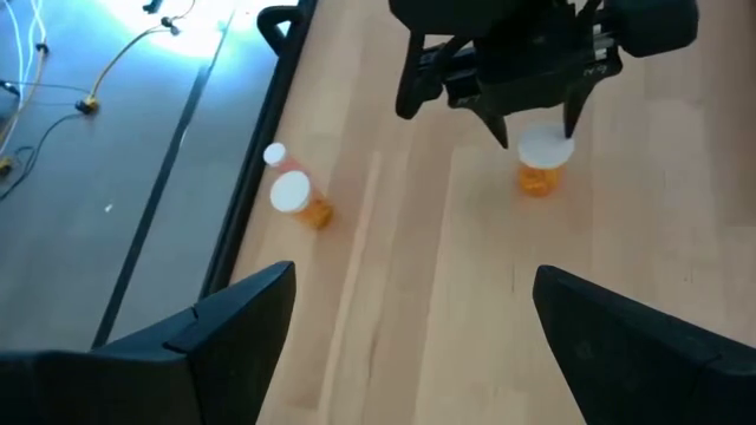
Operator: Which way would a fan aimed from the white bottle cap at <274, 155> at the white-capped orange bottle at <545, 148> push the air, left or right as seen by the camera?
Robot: right
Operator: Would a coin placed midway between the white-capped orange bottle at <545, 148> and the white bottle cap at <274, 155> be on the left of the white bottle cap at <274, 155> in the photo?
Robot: no
